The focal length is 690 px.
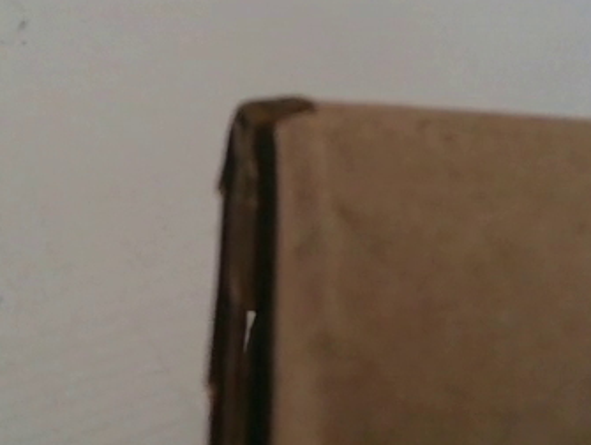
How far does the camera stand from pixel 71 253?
212mm

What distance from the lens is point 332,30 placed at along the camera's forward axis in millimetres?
300

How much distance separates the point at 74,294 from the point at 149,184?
0.047 m

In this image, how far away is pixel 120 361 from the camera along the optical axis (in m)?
0.208

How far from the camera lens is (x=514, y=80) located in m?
0.344

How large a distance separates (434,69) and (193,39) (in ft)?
0.383

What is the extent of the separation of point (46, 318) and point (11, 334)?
0.011m

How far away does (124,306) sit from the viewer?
21.4 centimetres

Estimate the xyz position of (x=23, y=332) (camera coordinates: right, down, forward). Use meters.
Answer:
(-0.080, 0.032, 0.197)

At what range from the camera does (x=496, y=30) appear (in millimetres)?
352

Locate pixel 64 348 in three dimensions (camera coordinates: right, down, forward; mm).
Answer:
(-69, 38, 201)

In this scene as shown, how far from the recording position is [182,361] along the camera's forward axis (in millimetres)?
217

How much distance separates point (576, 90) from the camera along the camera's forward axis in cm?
36.5

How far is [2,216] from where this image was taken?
0.206m

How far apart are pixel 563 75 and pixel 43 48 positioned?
26.0cm

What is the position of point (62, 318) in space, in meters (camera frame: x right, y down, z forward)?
(-0.071, 0.029, 0.204)

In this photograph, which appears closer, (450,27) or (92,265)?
(92,265)

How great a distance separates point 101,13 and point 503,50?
200mm

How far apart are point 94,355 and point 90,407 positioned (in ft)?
0.050
